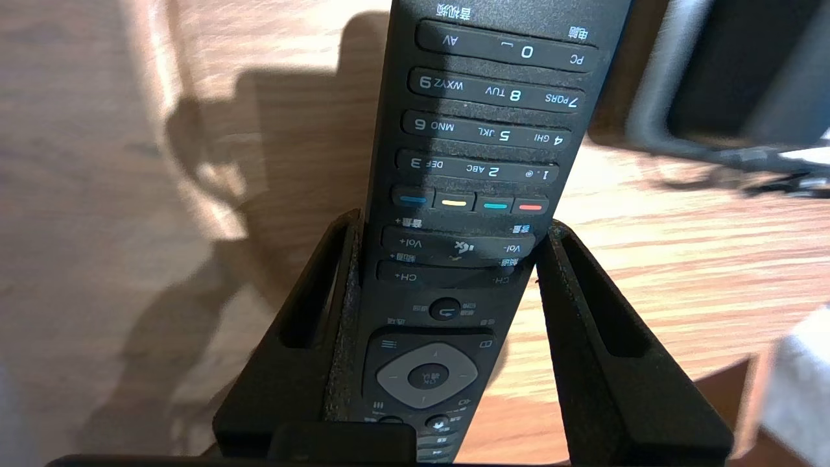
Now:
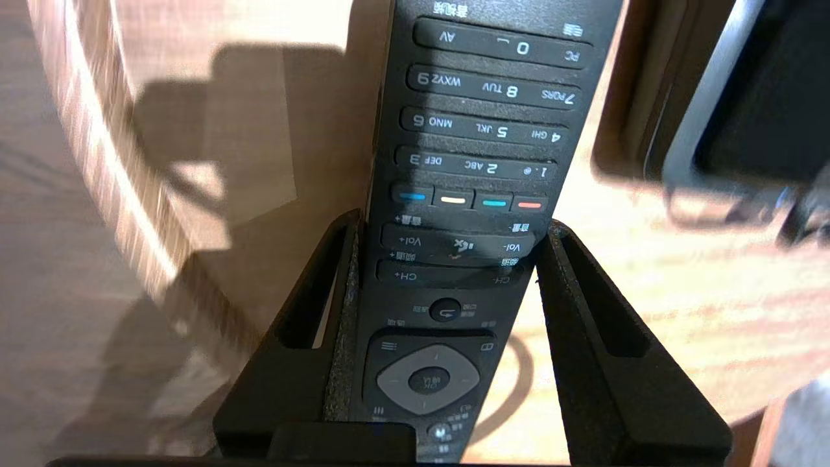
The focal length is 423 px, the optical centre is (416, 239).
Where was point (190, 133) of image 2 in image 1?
[216, 140]
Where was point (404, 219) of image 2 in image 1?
moved
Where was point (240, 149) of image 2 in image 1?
[257, 152]
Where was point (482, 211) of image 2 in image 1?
moved
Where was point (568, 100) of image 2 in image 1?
moved
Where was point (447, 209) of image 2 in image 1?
moved
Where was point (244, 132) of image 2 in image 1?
[260, 138]
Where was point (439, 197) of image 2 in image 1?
moved
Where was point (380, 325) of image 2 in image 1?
on the gripper
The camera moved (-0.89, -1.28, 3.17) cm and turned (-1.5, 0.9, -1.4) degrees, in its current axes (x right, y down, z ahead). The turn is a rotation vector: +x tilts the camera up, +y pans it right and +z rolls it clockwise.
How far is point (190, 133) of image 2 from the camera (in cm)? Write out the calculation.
In image 1: (216, 140)
Lens distortion: small
Without the rotation = (216, 140) rotated by (1.5, -0.9, 1.4) degrees = (209, 122)
Shift in x = 209 - 190 = 19 px
Pixels from centre = 209 - 416 = -207 px
Depth = (focal length * move right - pixels from centre * move ahead) / shift = (423 * (-0.89) - (-207) * 3.17) / 19 = (-376.47 - (-656.19)) / 19 = 279.72 / 19 = 14.7 cm
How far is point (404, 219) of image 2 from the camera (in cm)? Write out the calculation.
In image 1: it moved, so can't triangulate
Depth by eye ~ 10.1 cm
